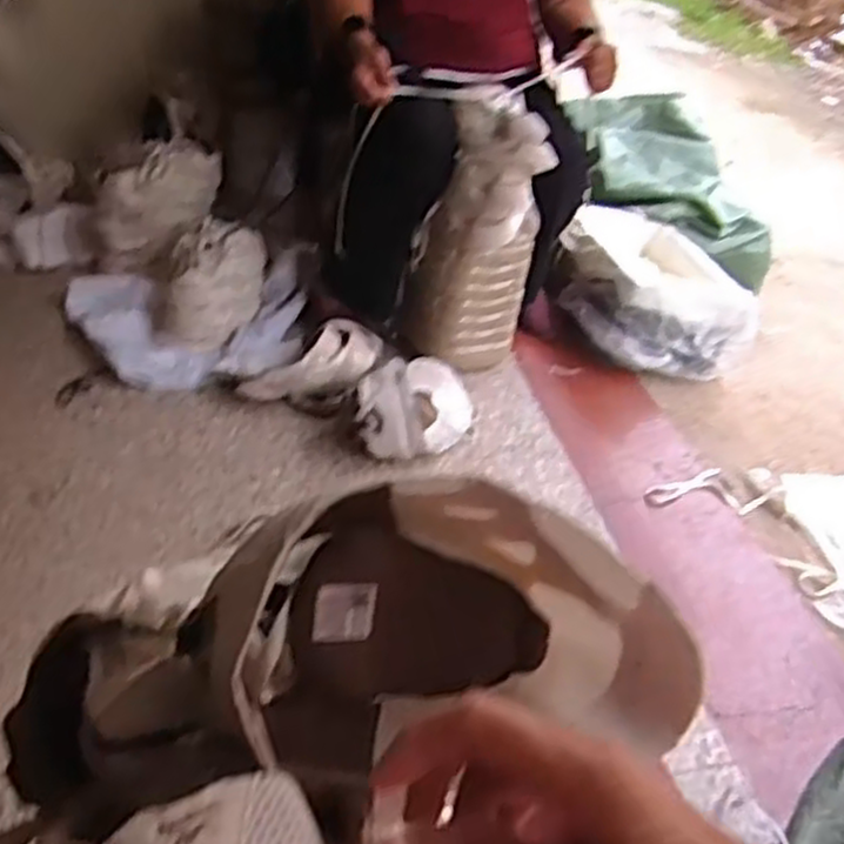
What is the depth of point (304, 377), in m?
1.386
